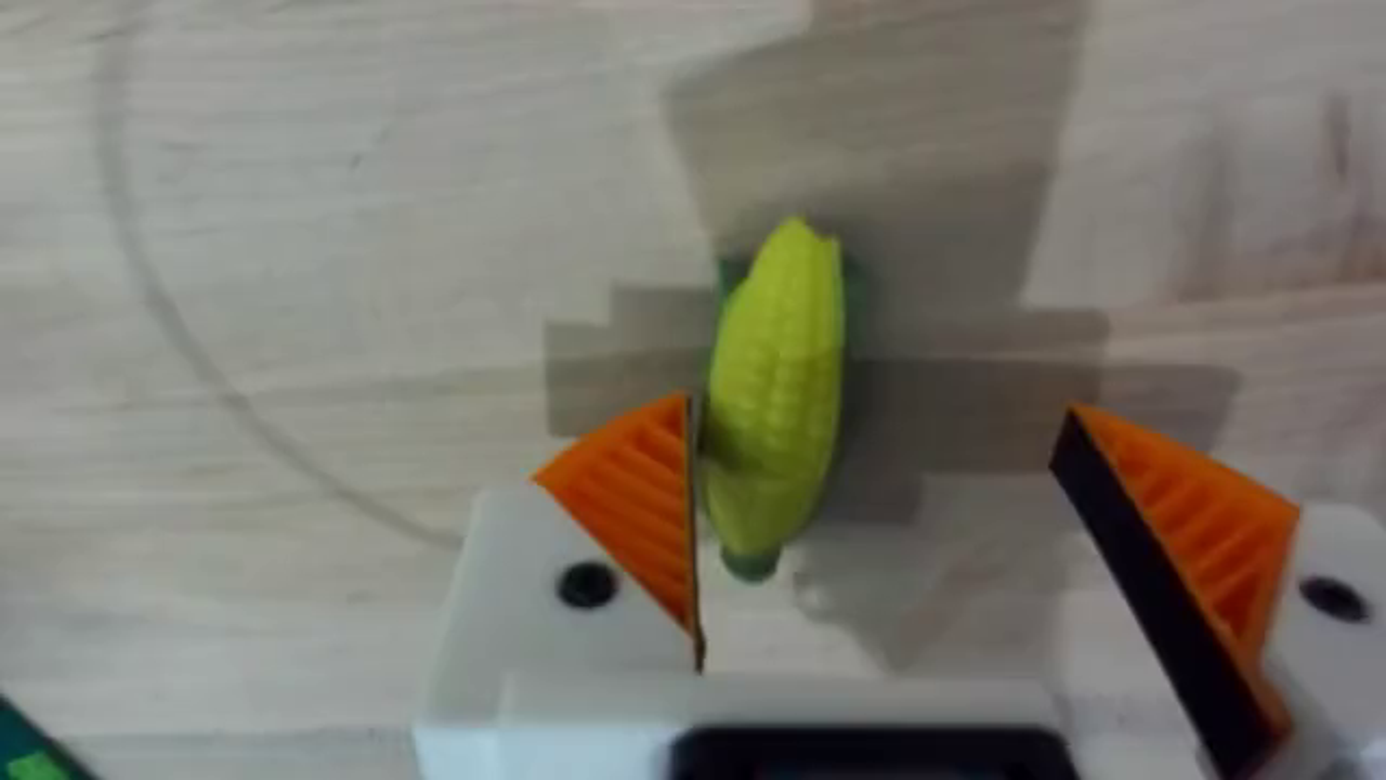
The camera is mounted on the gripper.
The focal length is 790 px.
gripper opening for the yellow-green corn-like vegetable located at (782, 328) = 31 mm
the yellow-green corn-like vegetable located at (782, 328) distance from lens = 178 mm
